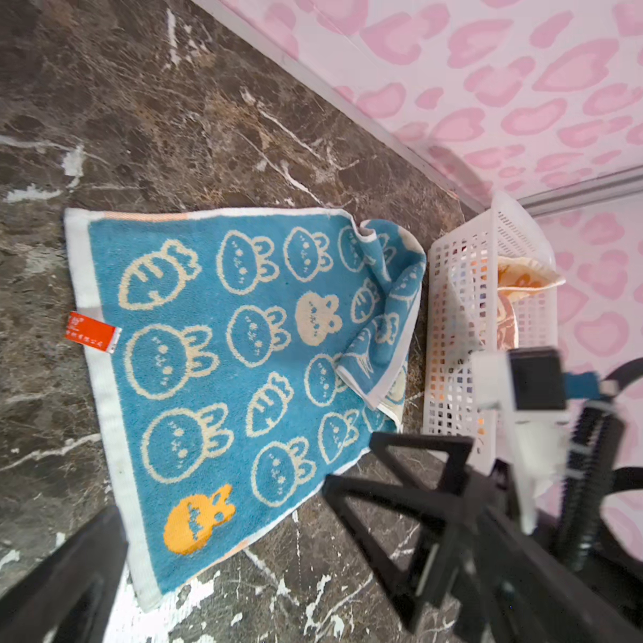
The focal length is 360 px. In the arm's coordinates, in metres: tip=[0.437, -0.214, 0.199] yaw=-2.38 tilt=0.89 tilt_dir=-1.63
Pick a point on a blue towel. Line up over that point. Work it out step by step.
Blue towel: pixel (263, 306)
Where the gripper would land: (93, 430)
Error right in the picture ≈ 0.133 m
Error up in the picture ≈ 0.086 m
Picture right, in the arm's axes = (cos(yaw), sin(yaw)) = (cos(-2.38), sin(-2.38)) = (-0.724, -0.690)
Picture up, in the arm's axes = (-sin(yaw), cos(yaw)) = (0.690, -0.724)
Move = error right × picture right + error up × picture up = 0.133 × (-0.724, -0.690) + 0.086 × (0.690, -0.724) = (-0.037, -0.154) m
Target = tip + move = (0.437, -0.214) + (-0.037, -0.154) = (0.400, -0.368) m
Distance to move = √((-0.037)² + (-0.154)²) = 0.158 m
Already lined up (within 0.02 m)? 0.158 ≥ 0.02, so no
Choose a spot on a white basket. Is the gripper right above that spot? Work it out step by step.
White basket: pixel (460, 324)
Where the gripper would land: (93, 430)
Error right in the picture ≈ 0.396 m
Error up in the picture ≈ 0.079 m
Picture right, in the arm's axes = (cos(yaw), sin(yaw)) = (cos(-2.38), sin(-2.38)) = (-0.724, -0.690)
Picture up, in the arm's axes = (-sin(yaw), cos(yaw)) = (0.690, -0.724)
Move = error right × picture right + error up × picture up = 0.396 × (-0.724, -0.690) + 0.079 × (0.690, -0.724) = (-0.232, -0.330) m
Target = tip + move = (0.437, -0.214) + (-0.232, -0.330) = (0.205, -0.544) m
Distance to move = √((-0.232)² + (-0.330)²) = 0.403 m
Lined up (within 0.02 m)? 0.403 ≥ 0.02, so no
